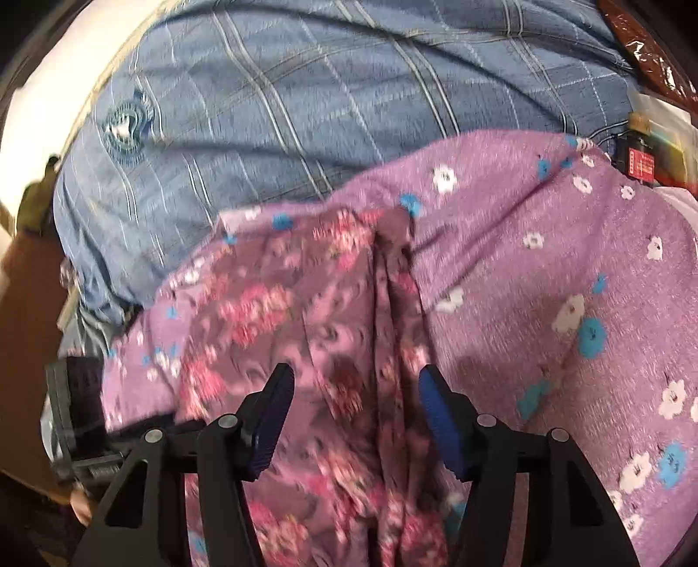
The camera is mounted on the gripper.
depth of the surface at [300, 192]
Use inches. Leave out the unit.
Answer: 11.3
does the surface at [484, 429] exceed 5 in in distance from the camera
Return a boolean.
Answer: False
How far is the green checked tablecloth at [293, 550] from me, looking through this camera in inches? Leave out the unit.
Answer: Not found.
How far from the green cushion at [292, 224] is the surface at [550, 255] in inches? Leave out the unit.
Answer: No green cushion in view.
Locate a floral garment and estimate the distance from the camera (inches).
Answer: [306, 332], 6.9 in
